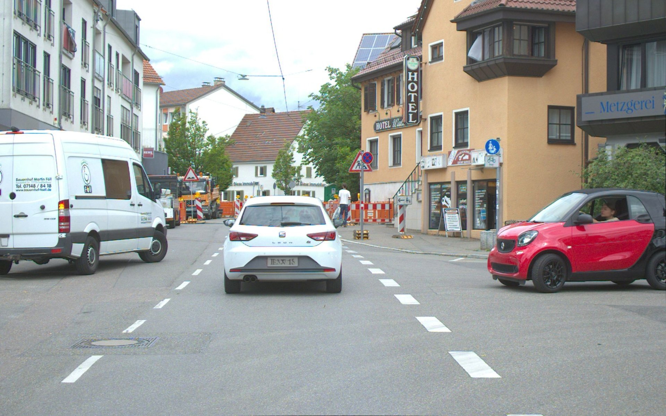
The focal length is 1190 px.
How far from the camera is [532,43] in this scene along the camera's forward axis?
3982 centimetres

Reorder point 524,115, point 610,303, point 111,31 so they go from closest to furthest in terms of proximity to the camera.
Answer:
point 610,303 < point 524,115 < point 111,31

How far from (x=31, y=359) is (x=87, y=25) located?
45.2 metres

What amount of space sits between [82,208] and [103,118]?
3867 cm

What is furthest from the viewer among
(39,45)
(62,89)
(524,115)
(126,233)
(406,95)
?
(406,95)

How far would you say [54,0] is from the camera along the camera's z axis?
47.1 meters

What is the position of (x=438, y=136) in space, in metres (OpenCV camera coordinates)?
(4.08, -2.53, 44.91)

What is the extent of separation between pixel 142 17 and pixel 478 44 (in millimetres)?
37705

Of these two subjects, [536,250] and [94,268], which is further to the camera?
[94,268]

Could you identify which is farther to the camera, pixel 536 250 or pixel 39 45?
pixel 39 45

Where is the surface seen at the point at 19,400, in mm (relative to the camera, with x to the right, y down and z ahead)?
(-2299, 1444, 8774)

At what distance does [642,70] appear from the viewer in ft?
109

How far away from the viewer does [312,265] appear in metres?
16.3

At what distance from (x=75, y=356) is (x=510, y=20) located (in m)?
30.3

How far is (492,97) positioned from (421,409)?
33.5 metres

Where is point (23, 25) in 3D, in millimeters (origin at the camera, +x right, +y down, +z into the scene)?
(-10829, -6243, 41906)

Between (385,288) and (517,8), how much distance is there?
21987 millimetres

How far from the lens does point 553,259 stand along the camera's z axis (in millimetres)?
17425

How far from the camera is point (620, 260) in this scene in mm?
17593

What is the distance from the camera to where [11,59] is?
41.8 meters

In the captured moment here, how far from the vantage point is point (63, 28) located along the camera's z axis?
4878 cm

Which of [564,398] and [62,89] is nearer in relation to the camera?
[564,398]

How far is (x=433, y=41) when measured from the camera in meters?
45.3
